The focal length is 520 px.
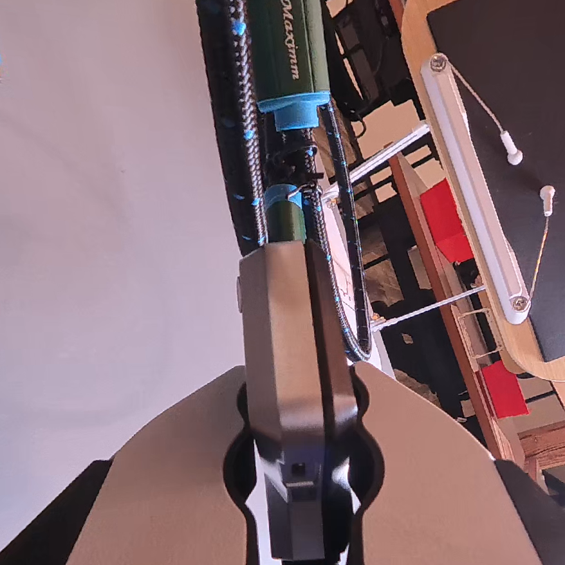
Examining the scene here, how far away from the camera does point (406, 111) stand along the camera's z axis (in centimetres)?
448.9

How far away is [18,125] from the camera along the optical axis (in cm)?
24.5

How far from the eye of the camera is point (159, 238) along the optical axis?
298mm

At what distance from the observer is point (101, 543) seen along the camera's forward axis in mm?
72

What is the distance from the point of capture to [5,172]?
22.5 centimetres

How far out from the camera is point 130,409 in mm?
221

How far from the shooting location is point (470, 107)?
43.8 centimetres

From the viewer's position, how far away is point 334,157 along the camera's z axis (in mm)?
167
